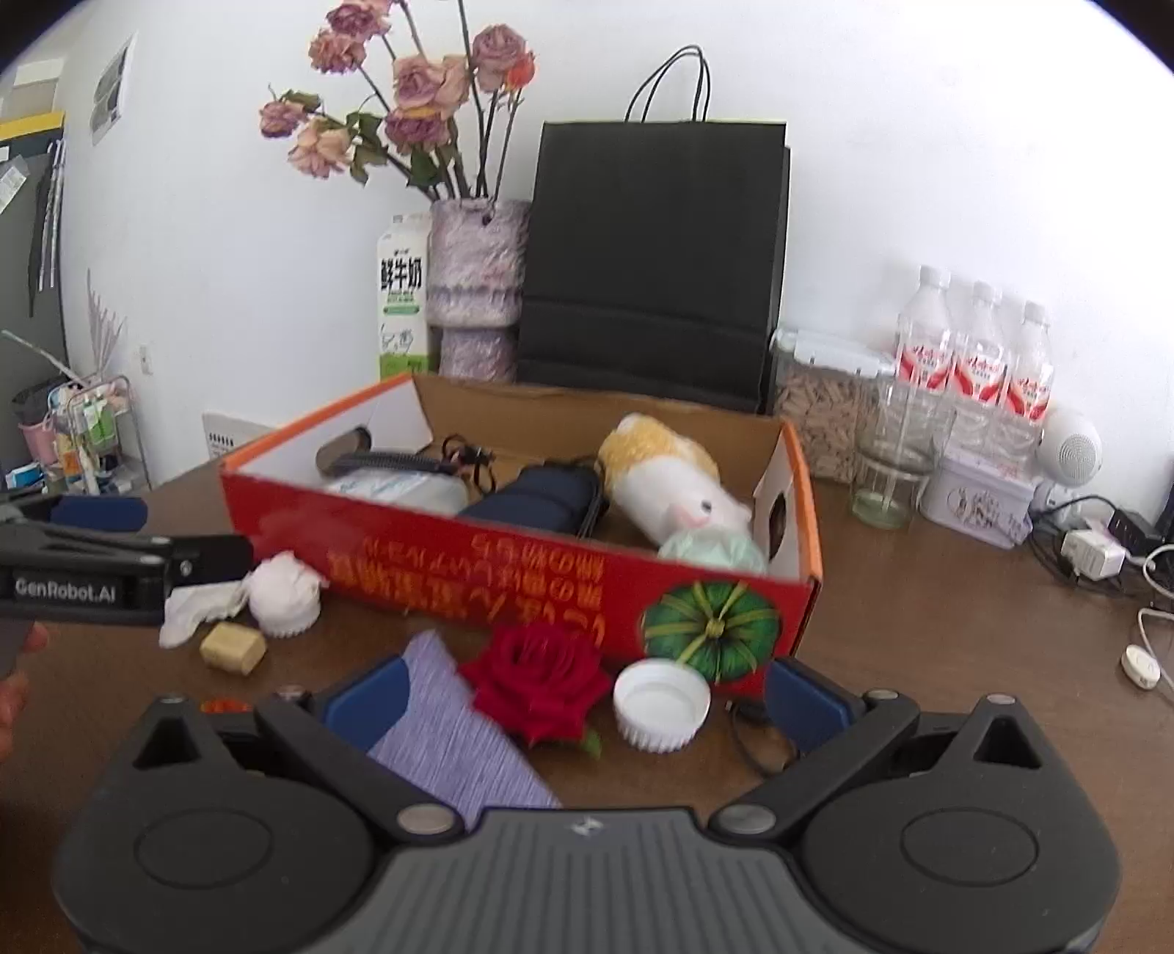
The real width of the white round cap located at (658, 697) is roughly 4.0 cm.
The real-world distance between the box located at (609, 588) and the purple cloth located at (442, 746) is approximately 9.4 cm.
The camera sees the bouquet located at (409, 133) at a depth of 41.0 cm.
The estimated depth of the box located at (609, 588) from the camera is 22.8 cm.
